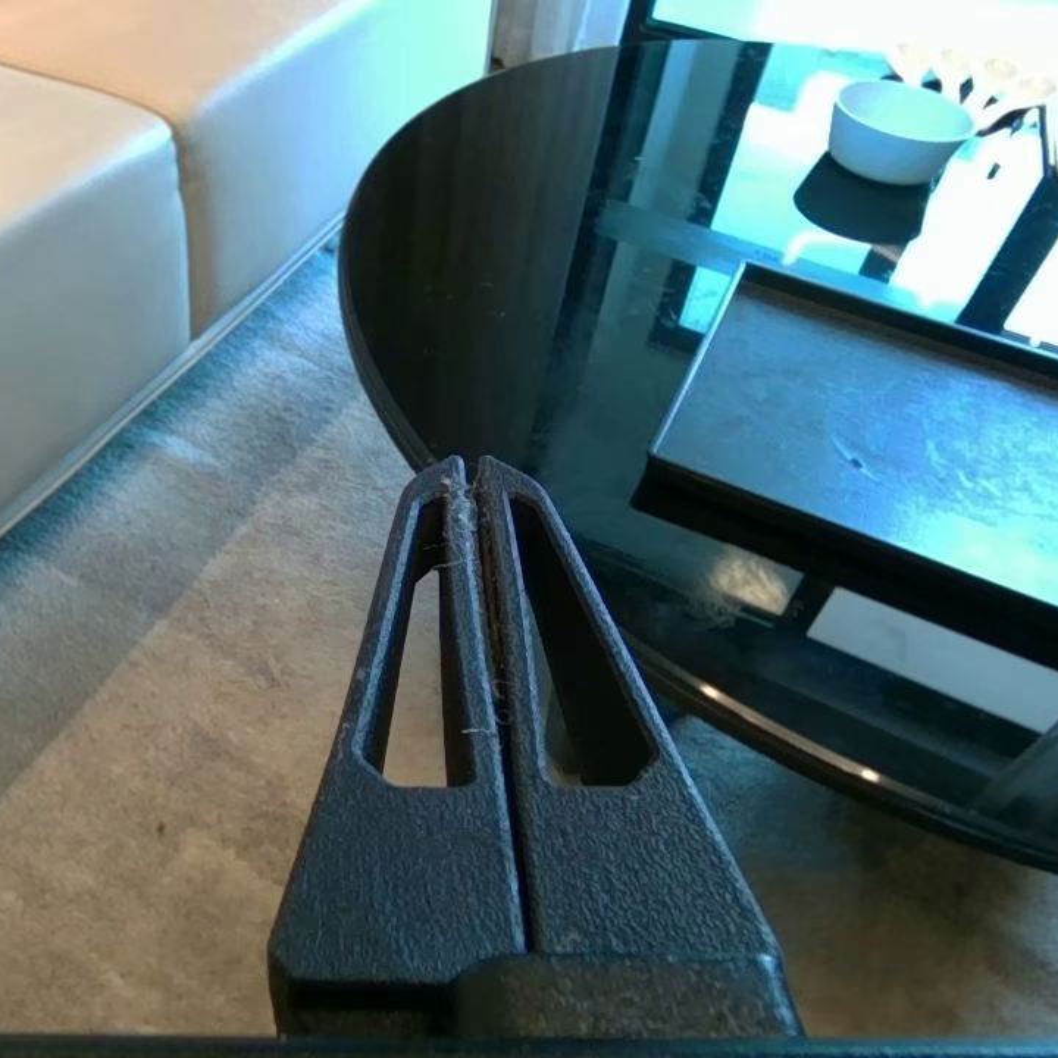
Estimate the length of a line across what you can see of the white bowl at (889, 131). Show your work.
Actual size ≈ 10.4 cm
Edges: (831, 117), (957, 148)
Size in the image = √((957 − 831)² + (148 − 117)²) = 130 px
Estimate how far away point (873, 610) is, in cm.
49.6
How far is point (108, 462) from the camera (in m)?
1.19
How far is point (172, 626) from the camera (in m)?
1.02
